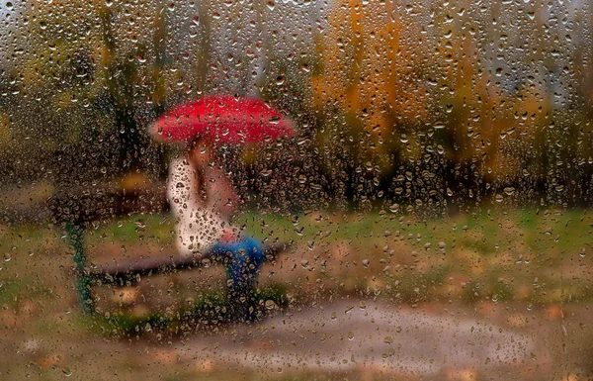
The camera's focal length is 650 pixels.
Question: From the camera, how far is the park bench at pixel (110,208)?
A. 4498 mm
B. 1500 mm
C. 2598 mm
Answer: A.

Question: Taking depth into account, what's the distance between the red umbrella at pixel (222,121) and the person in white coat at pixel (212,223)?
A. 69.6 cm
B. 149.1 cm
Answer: A.

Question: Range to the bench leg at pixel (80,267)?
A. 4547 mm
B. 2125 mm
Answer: A.

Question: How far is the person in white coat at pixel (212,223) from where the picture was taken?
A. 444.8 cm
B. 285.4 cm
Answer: A.

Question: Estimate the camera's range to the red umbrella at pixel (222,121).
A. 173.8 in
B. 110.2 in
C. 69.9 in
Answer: A.

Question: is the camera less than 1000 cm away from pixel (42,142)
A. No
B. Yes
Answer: B.

